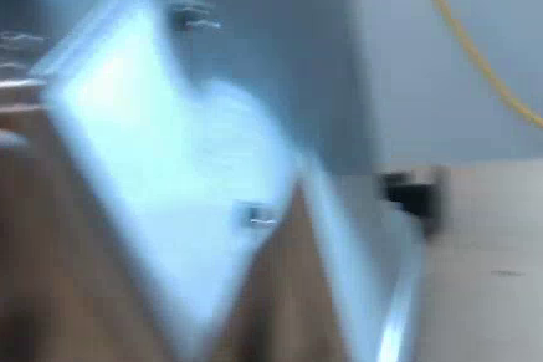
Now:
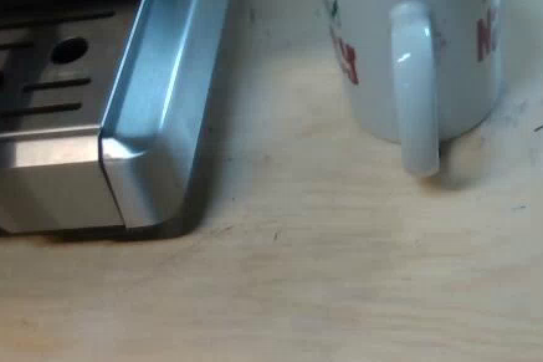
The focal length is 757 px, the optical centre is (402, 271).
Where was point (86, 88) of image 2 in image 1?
out of view
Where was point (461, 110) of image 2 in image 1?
out of view
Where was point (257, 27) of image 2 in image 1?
out of view
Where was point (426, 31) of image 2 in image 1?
out of view
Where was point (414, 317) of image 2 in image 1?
out of view
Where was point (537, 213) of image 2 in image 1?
out of view
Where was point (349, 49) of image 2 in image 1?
out of view
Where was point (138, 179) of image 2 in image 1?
out of view
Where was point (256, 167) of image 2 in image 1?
out of view
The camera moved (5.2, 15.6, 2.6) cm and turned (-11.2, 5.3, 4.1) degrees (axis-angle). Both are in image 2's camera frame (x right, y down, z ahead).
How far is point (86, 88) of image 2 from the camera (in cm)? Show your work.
In image 1: out of view, so can't triangulate
Depth: about 34.2 cm
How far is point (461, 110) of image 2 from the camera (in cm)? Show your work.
In image 1: out of view, so can't triangulate
Depth: about 36.3 cm
